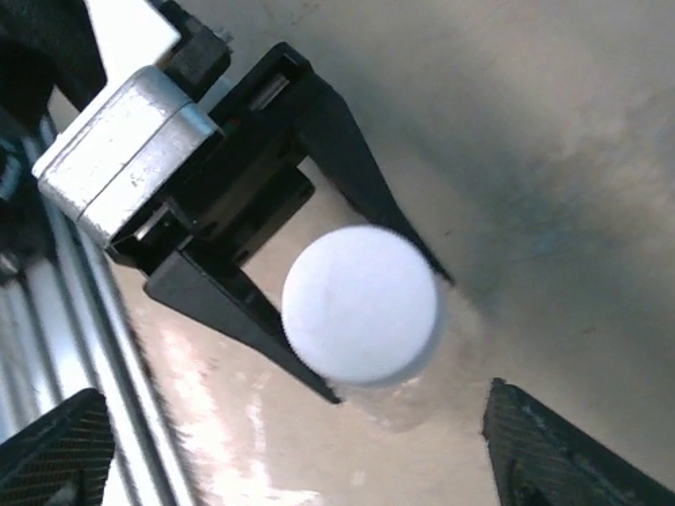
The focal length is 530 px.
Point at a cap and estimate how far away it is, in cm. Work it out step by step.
Pixel: (363, 305)
Edge pixels: (361, 225), (361, 386)
Size in the image = 386 - 225 = 161 px
Real size ≈ 3.9 cm
Distance from the camera = focal length * real size / size in the image = 530 * 3.9 / 161 = 12.8 cm
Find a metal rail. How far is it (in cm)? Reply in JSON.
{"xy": [112, 359], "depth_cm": 37.2}
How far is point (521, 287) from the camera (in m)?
0.314
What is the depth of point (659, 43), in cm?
34.3
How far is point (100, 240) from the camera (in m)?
0.130
